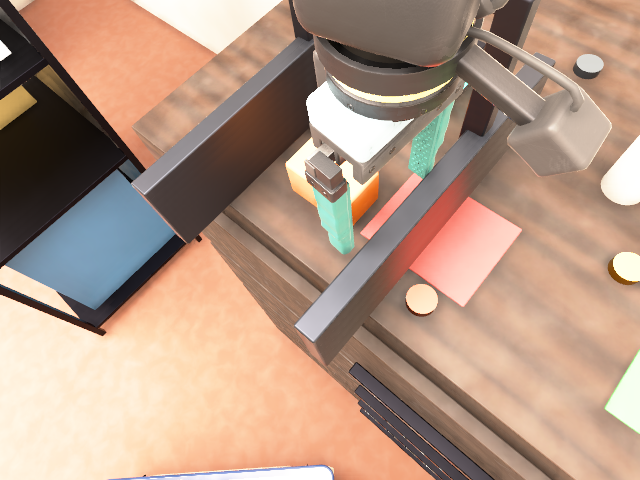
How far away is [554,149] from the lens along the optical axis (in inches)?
6.33

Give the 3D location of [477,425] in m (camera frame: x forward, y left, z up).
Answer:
(0.391, -0.141, -0.166)

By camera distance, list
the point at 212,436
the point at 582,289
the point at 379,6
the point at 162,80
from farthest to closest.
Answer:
1. the point at 162,80
2. the point at 212,436
3. the point at 582,289
4. the point at 379,6

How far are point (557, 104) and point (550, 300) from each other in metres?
0.279

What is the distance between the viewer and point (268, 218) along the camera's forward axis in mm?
456

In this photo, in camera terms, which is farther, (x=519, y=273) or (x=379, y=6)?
(x=519, y=273)

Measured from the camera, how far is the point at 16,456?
4.246 feet

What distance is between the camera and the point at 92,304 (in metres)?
1.373

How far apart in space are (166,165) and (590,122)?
0.314 m

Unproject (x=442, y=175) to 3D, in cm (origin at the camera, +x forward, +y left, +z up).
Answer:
(34.1, -9.6, 5.0)

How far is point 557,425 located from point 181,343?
4.040 feet

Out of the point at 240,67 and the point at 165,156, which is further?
the point at 240,67

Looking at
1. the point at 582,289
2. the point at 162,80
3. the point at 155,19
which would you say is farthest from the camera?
the point at 155,19

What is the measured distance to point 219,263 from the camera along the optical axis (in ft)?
4.908

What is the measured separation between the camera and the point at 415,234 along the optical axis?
1.132 ft

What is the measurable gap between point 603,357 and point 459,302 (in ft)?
0.402

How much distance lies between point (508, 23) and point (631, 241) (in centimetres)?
26.2

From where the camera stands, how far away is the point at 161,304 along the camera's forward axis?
1.453 meters

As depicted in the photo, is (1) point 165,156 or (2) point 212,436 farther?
(2) point 212,436

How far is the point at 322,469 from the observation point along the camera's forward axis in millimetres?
1055

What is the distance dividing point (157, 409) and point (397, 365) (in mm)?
1122

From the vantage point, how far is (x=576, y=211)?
42.4 centimetres

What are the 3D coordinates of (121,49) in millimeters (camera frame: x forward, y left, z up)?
(2013, 916, 880)
